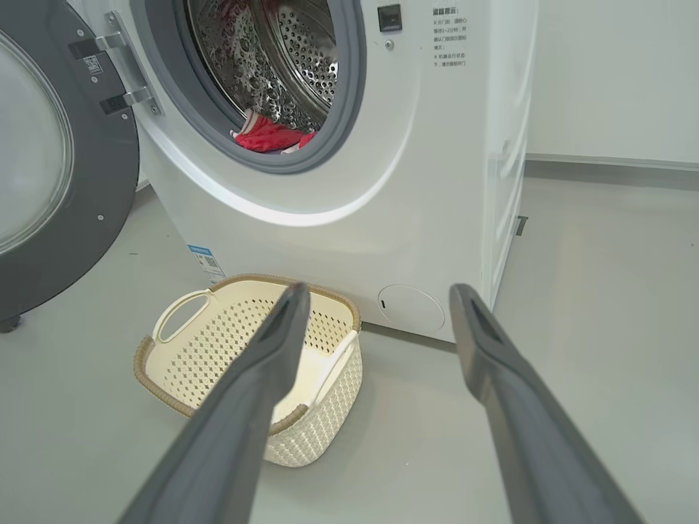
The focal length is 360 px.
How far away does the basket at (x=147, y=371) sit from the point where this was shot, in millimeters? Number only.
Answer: 462
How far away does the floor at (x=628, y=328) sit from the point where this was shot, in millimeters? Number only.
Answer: 545
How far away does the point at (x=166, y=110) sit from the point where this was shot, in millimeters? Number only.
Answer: 546
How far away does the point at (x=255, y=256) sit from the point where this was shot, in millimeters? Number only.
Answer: 632
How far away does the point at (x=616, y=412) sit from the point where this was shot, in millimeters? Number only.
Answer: 442
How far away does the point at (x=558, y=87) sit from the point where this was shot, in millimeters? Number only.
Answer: 788
